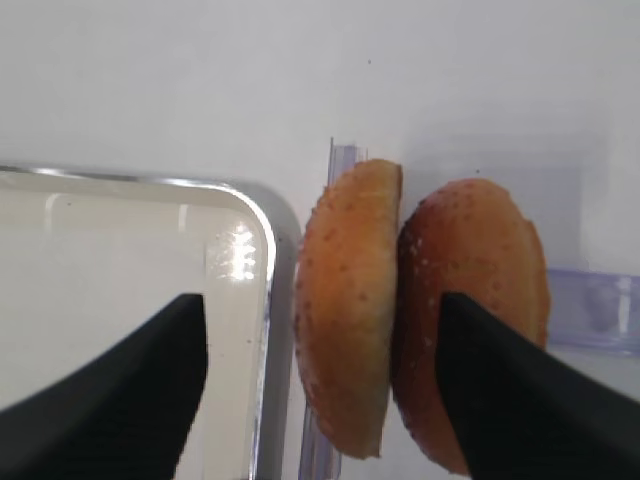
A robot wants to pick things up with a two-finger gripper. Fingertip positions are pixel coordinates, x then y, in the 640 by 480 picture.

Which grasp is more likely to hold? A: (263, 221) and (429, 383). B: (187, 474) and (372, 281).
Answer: A

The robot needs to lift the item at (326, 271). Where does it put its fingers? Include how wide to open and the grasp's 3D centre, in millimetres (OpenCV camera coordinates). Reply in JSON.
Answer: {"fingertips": [[262, 294], [429, 310]], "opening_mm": 50, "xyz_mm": [6, 23, 145]}

